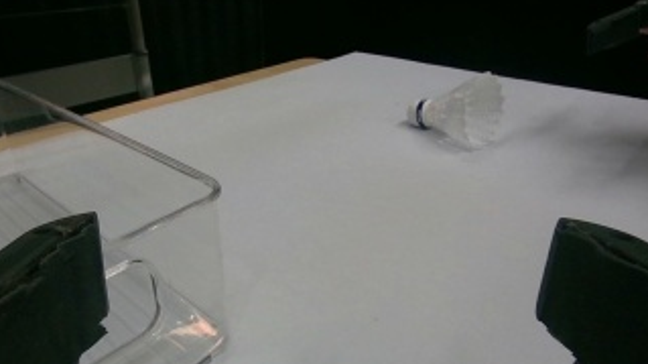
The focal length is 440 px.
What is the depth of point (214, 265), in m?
0.170
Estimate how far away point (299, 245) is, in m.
0.263
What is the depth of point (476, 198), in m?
0.311
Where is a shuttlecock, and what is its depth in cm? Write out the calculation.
Position in the image: (464, 112)
Endpoints: (449, 91), (473, 147)
Size in the image = sqrt((473 - 449)^2 + (147 - 91)^2) = 61 px
True size ≈ 5.3 cm
Depth = focal length * true size / size in the image = 440 * 5.3 / 61 = 38.2 cm
